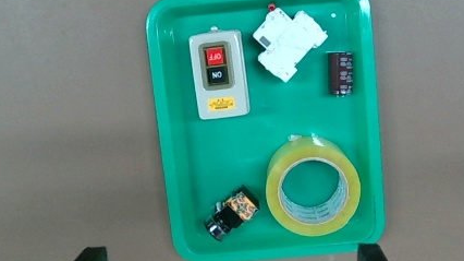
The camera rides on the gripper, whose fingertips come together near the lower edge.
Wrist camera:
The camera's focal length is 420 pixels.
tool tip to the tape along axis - 37.0 cm.
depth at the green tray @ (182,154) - 52.4 cm.
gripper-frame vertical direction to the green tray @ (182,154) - Down.
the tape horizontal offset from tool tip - 7.8 cm right.
